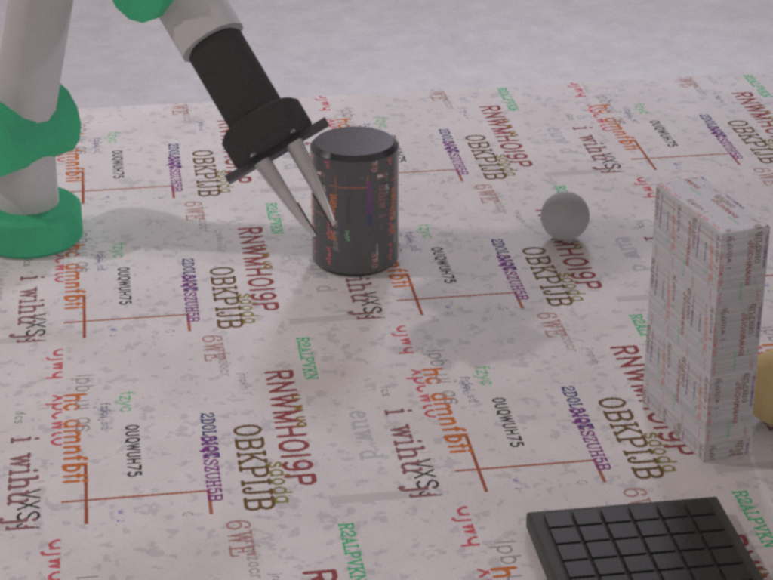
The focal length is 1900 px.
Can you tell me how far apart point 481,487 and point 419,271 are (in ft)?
1.14

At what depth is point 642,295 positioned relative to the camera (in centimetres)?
157.1

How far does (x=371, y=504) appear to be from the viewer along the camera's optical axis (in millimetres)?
1285

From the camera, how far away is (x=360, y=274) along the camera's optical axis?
62.97 inches

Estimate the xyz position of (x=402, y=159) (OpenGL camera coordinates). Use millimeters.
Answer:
(16, 126, -1840)

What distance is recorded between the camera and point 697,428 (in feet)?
4.37

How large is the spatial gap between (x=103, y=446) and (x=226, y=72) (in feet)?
0.96

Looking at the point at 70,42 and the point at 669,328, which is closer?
the point at 669,328

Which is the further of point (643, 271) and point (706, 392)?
point (643, 271)

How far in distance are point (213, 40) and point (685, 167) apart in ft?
1.90

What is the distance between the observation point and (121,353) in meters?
1.48

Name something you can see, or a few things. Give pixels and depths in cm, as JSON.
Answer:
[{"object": "ball", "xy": [565, 215], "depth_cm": 164.3}, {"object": "can", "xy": [356, 201], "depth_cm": 156.9}]

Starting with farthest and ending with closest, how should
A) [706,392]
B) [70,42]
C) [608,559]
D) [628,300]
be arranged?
[70,42], [628,300], [706,392], [608,559]

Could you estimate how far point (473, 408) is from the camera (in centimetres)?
140.2

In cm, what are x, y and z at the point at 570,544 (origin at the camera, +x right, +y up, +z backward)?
(11.7, -16.2, -121.4)

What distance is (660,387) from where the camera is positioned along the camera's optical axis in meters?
1.38

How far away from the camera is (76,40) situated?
13.555ft

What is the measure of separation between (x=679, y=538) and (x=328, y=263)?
48.7cm
